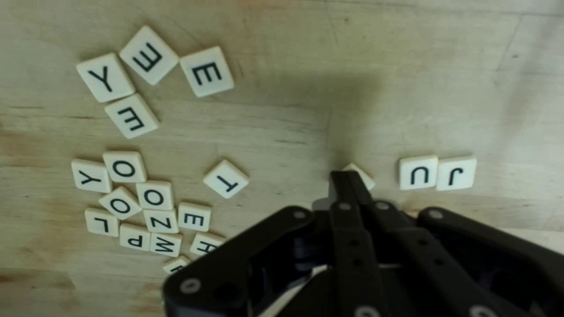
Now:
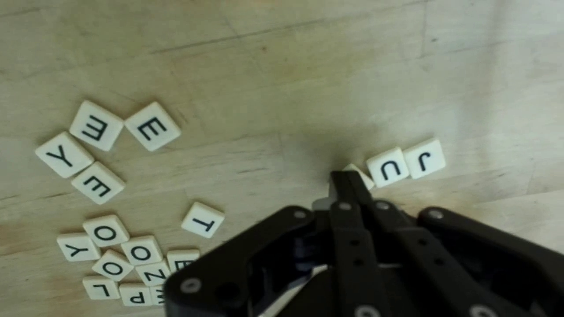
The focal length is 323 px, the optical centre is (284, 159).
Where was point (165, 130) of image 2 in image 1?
[220, 79]
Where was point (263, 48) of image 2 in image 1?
[346, 19]
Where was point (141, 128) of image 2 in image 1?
[195, 70]
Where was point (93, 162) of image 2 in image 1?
[134, 93]
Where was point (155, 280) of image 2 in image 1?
[159, 227]
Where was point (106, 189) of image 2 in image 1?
[139, 124]
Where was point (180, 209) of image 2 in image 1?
[206, 163]
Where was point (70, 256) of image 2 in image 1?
[80, 183]
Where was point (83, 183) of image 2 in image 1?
[118, 112]
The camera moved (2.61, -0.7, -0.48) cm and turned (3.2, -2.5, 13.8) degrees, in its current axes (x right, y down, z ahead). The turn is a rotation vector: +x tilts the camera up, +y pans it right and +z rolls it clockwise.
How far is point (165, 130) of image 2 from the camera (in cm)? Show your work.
Match in image 1: (220, 79)
Lens distortion: small
Without the rotation = (220, 79) rotated by (-3.2, 2.5, -13.8) degrees = (220, 114)
Disparity in x = 220 - 165 = 55 px
Pixels from centre = 220 - 284 = -64 px
Depth = (focal length · move right - pixels from centre · move ahead) / disparity = (323 · 2.61 - (-64) · (-0.48)) / 55 = (843.03 - 30.72) / 55 = 812.31 / 55 = 14.8 cm
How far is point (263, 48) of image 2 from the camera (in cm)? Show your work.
Match in image 1: (346, 19)
Lens distortion: small
Without the rotation = (346, 19) rotated by (-3.2, 2.5, -13.8) degrees = (326, 27)
Disparity in x = 326 - 263 = 63 px
Pixels from centre = 326 - 284 = 42 px
Depth = (focal length · move right - pixels from centre · move ahead) / disparity = (323 · 2.61 - 42 · (-0.48)) / 63 = (843.03 - (-20.16)) / 63 = 863.19 / 63 = 13.7 cm
